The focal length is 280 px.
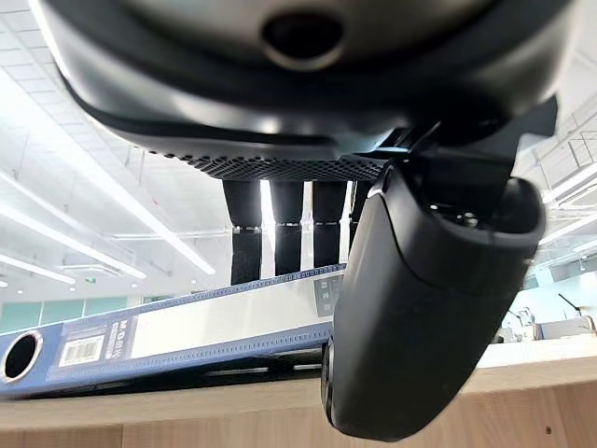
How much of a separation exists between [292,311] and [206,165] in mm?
73

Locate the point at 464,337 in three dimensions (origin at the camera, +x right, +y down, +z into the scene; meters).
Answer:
(0.037, 0.025, 0.069)

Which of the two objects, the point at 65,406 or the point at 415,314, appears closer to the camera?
the point at 415,314

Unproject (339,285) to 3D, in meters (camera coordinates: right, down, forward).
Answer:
(0.012, 0.023, 0.128)

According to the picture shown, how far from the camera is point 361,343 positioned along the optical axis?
0.07 metres

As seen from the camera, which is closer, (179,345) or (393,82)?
(393,82)

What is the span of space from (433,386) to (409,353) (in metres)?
0.01

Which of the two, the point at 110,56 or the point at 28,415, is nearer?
the point at 110,56

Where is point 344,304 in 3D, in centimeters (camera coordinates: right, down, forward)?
(1.0, 2.1, 8.3)

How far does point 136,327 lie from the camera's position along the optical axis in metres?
0.15

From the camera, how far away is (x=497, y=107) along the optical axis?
0.182ft

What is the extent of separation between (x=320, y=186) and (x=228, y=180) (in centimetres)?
4.2

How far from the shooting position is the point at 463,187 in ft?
0.20

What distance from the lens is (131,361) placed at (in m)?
0.14

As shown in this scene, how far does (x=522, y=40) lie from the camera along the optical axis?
0.05 meters

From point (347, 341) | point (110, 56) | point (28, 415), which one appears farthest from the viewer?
point (28, 415)

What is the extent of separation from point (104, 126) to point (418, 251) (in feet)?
0.25

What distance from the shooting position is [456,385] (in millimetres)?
76

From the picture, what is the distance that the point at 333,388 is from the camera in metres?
0.09

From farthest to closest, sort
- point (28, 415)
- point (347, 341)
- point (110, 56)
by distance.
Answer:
point (28, 415) > point (347, 341) > point (110, 56)

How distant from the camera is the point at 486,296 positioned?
0.206 feet

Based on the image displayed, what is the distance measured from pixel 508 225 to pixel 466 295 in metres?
0.02

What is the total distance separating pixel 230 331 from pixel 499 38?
139 mm
